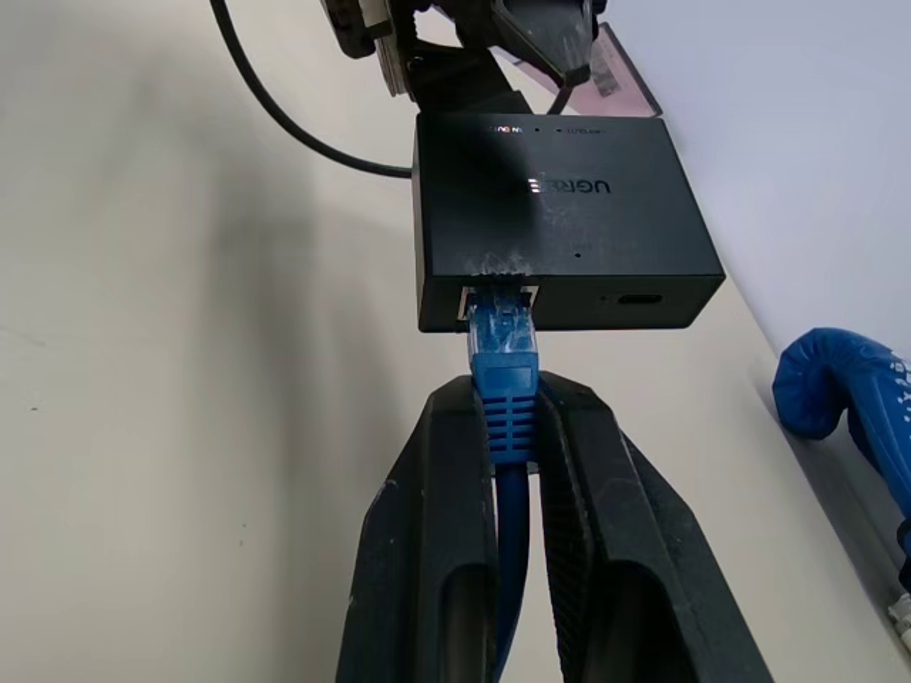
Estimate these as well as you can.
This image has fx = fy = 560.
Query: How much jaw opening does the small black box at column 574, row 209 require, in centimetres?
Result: 6.0
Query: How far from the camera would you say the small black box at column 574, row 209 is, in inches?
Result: 4.5
